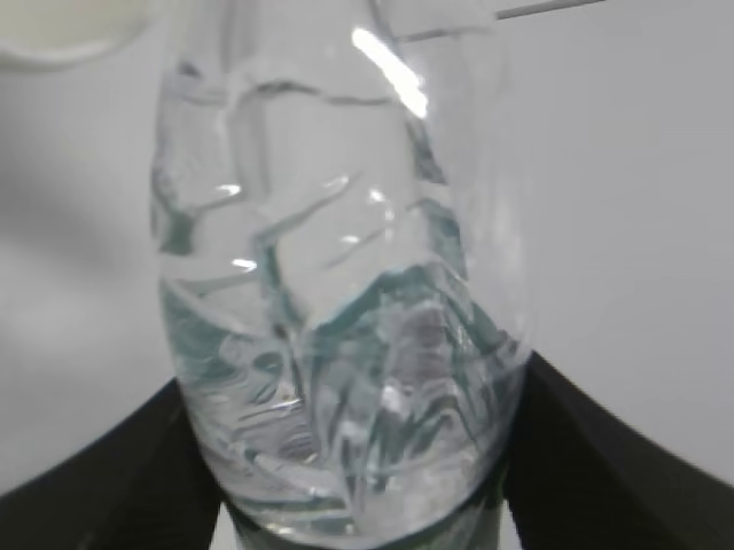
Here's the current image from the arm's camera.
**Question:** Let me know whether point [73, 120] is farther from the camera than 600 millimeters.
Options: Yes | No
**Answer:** No

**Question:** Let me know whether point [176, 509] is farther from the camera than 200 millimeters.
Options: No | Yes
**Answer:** No

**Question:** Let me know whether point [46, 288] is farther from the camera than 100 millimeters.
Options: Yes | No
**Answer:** Yes

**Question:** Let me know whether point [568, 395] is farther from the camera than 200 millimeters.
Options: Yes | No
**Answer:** No

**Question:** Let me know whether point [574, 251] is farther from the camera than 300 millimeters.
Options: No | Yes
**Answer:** Yes

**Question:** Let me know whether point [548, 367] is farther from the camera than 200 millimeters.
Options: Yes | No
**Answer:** No

